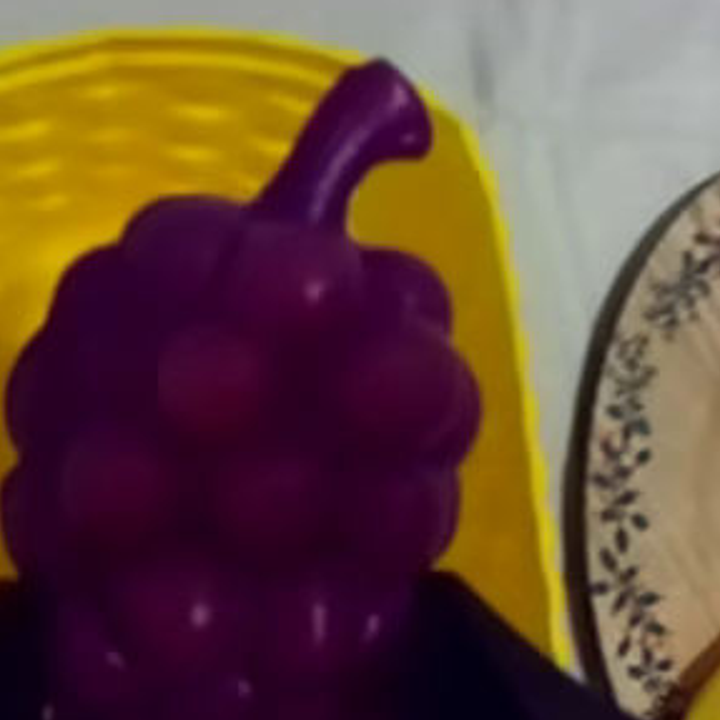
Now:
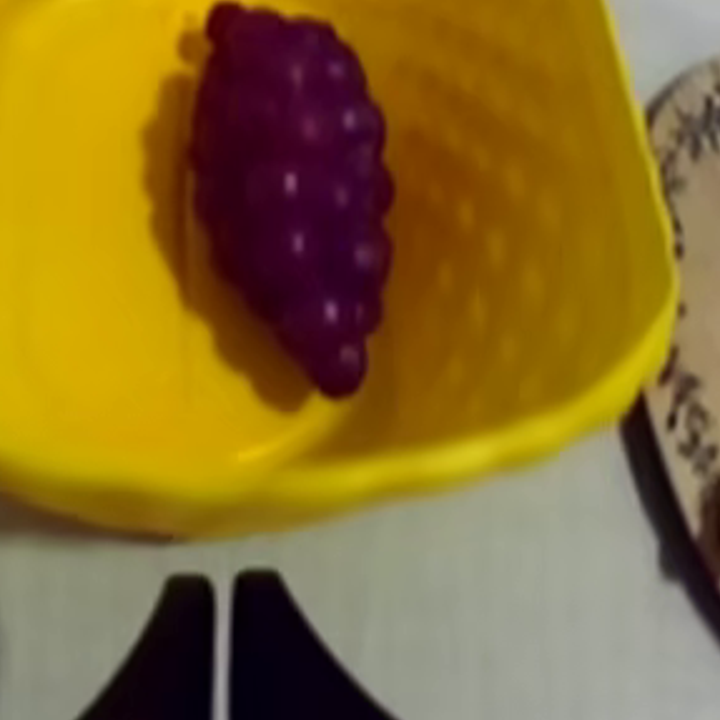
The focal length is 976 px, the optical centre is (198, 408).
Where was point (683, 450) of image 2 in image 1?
[634, 672]
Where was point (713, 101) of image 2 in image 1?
[693, 256]
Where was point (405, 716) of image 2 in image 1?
out of view
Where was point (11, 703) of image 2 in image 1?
out of view
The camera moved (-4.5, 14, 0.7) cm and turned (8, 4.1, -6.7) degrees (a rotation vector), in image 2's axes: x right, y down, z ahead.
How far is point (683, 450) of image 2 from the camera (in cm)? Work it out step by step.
Same point in image 1: (634, 672)
Lens distortion: too large to triangulate
Estimated depth ≈ 30.0 cm
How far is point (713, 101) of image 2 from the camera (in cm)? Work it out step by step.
Same point in image 1: (693, 256)
Lens distortion: too large to triangulate
Estimated depth ≈ 35.3 cm
